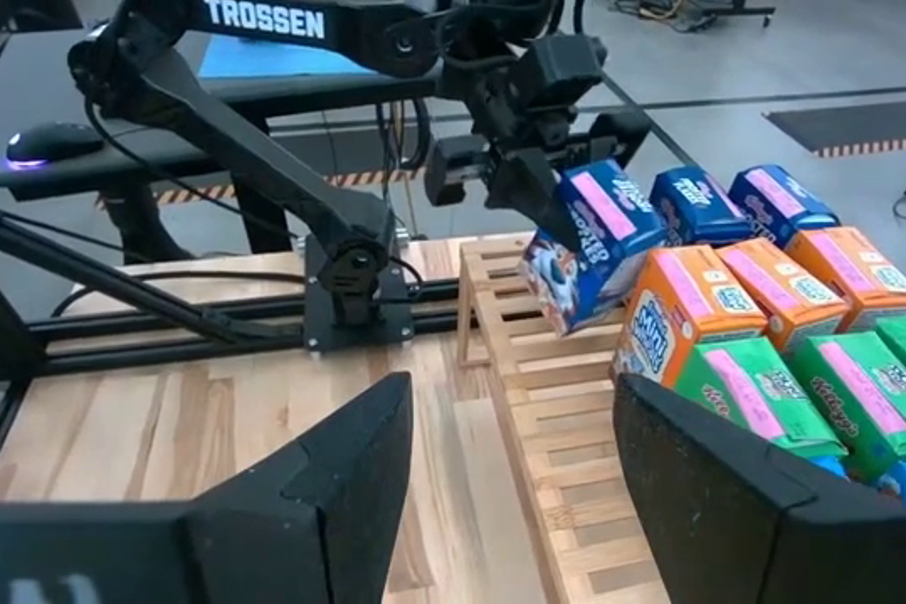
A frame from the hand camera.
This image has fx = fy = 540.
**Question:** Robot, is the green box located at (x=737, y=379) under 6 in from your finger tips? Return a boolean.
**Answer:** False

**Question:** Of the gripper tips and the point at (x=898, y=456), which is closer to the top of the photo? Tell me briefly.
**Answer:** The gripper tips are nearer the top of the photo than the point at (x=898, y=456).

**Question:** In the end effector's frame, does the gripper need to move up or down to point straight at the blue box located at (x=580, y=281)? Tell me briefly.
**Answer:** It's down.

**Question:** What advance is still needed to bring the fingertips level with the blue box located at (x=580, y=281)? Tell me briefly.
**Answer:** Close to 10.8 in.

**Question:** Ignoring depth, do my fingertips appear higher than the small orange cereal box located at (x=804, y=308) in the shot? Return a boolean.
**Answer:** False.

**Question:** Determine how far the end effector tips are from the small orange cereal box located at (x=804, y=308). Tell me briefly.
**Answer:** The gap is 10.6 in.

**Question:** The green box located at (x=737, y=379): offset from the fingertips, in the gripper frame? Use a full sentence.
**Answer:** Move 4.8 in to the right, 2.9 in down and 5.5 in forward.

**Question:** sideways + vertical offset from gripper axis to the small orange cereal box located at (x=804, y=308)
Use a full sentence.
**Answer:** It's 7.1 in to the right and 2.1 in down in the gripper's frame.

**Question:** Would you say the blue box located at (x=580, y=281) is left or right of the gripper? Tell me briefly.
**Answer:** My answer: right.

